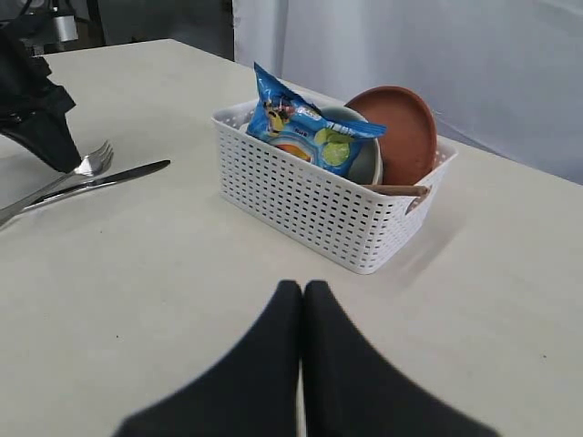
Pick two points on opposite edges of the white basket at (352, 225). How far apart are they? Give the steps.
Physical size ≈ 21.3 cm
Opposite edges: (221, 167), (425, 214)
Apparent size = sqrt((425 - 221)^2 + (214 - 167)^2) = 209 px
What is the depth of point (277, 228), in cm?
45.5
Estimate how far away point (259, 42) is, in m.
1.113
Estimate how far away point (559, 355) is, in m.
0.355
